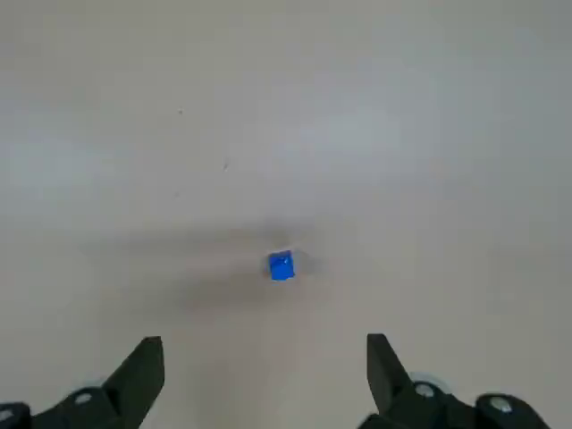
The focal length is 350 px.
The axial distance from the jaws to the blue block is 31.2 cm.
